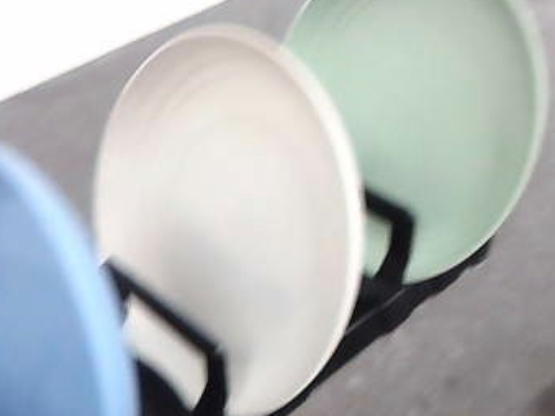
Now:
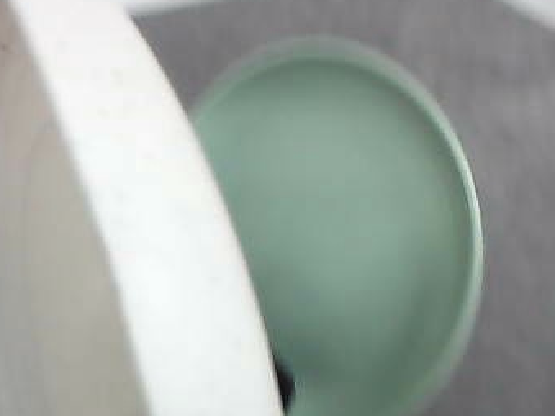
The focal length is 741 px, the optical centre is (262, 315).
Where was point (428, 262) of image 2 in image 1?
[502, 100]
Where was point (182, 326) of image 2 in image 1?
moved
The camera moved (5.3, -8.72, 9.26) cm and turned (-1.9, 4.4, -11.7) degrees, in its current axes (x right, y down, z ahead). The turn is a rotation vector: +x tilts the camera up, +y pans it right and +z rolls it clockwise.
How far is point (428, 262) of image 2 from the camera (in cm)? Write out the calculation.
Same point in image 1: (502, 100)
Lens distortion: small
Without the rotation = (502, 100) rotated by (1.9, -4.4, 11.7) degrees = (483, 126)
Parallax in y = 126 - 262 = -136 px
Pixels from centre = 126 - 315 = -189 px
Depth = (focal length * move down - pixels from centre * move ahead) / parallax = (741 * (-8.72) - (-189) * 9.26) / (-136) = (-6461.52 - (-1750.14)) / (-136) = -4711.38 / (-136) = 34.6 cm
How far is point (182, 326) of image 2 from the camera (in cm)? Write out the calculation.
Same point in image 1: it moved, so can't triangulate
Estimated depth ≈ 7.6 cm
